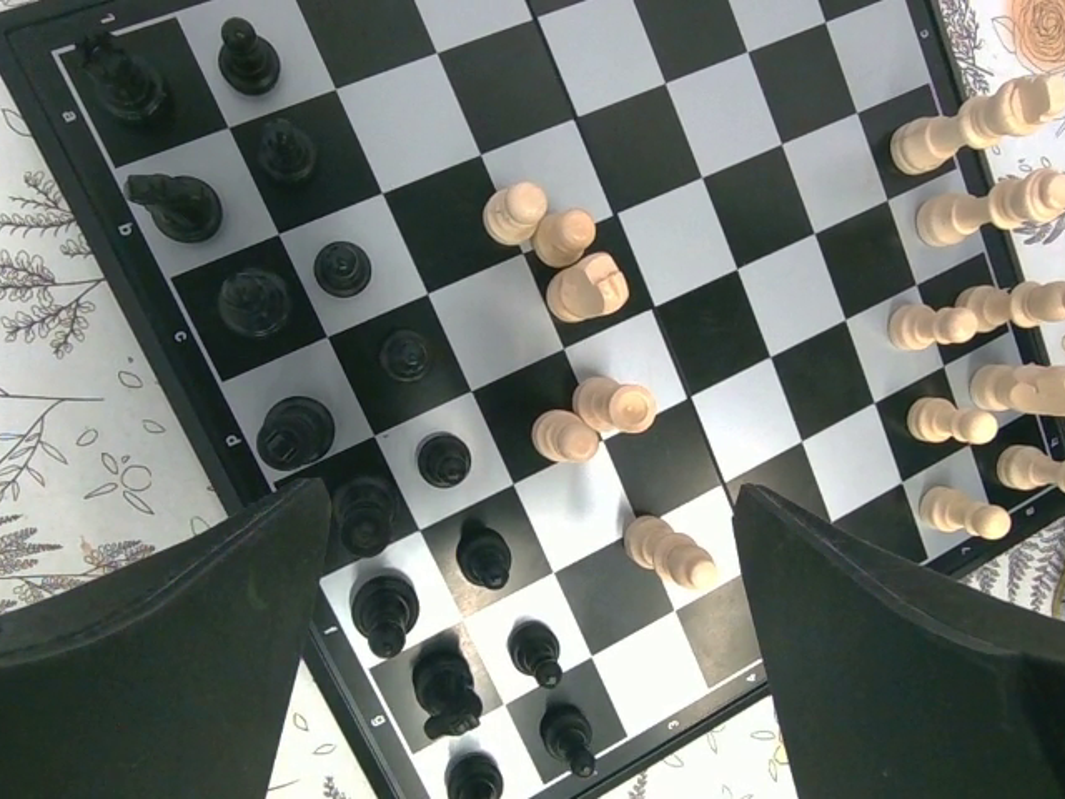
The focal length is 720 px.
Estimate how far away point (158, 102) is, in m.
0.187
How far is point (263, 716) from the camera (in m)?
0.115
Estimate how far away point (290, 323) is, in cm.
20.3
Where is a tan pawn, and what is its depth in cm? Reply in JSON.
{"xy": [563, 436], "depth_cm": 20.0}
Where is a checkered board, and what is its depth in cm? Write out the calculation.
Location: (694, 115)
Endpoints: (200, 452), (946, 65)
Size in pixels = sqrt((946 - 200)^2 + (452 - 65)^2) = 840 px
Real size: about 27.7 cm
Depth = focal length * real size / size in pixels = 720 * 27.7 / 840 = 23.7 cm
